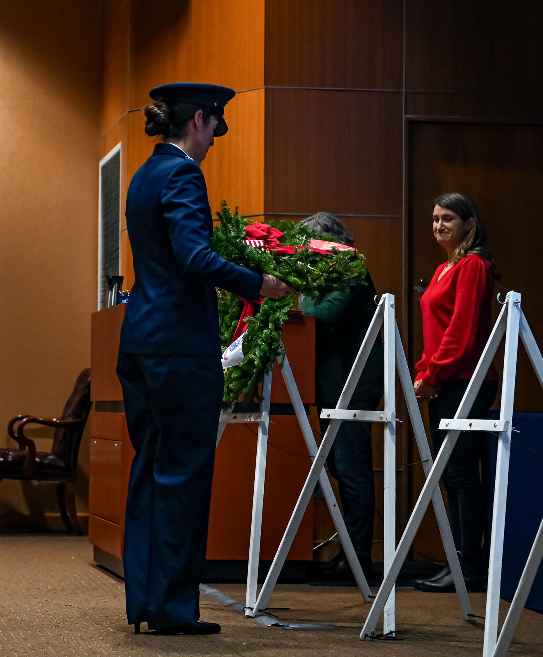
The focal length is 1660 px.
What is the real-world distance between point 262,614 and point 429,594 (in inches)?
47.7

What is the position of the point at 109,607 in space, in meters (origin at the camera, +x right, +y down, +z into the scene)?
(-0.56, 0.96, 5.72)

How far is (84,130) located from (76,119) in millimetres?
93

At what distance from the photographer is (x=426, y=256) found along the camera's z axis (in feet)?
28.1

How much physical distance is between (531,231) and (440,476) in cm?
446

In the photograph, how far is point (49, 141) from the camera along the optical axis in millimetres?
11353

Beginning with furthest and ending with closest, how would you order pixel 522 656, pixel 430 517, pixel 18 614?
pixel 430 517 → pixel 18 614 → pixel 522 656

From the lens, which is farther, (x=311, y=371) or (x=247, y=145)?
(x=247, y=145)

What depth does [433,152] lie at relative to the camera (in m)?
8.63

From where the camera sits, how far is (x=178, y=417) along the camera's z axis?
4.65 m

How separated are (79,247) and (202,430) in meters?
6.86

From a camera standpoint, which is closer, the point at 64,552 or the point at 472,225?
the point at 472,225

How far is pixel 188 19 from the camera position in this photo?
9.40 meters

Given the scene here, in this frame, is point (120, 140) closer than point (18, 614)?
No

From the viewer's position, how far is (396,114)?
854 centimetres

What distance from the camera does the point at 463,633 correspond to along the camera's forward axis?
5.04 m

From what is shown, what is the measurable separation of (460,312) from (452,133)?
243 centimetres

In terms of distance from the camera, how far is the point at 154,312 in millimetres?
4649

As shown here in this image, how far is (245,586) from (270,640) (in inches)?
82.0

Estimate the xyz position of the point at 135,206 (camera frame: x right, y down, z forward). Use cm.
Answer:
(-39, -35, 478)

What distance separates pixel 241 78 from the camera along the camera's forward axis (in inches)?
341

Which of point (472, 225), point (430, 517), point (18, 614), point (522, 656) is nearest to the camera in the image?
point (522, 656)

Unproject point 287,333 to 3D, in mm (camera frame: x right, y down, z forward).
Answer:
(65, 19, 6863)
